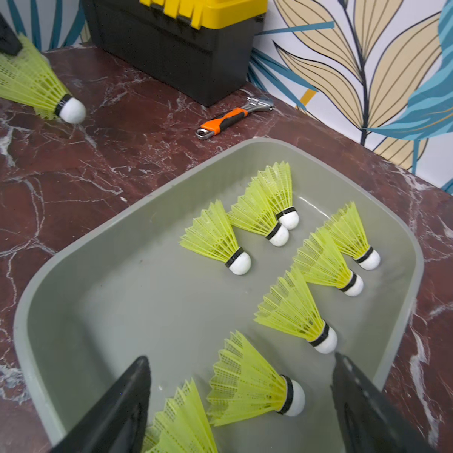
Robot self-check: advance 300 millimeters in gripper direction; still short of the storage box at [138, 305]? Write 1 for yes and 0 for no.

0

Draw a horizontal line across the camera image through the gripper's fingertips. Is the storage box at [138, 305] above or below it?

In the camera image, the storage box at [138, 305] is above the gripper's fingertips.

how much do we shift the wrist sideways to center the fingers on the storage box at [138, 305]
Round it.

That's 4 inches to the left.

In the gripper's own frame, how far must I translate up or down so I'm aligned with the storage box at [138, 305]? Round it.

It's 4 inches down in the gripper's frame.

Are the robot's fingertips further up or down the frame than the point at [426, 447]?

In the frame, the robot's fingertips appear further up.

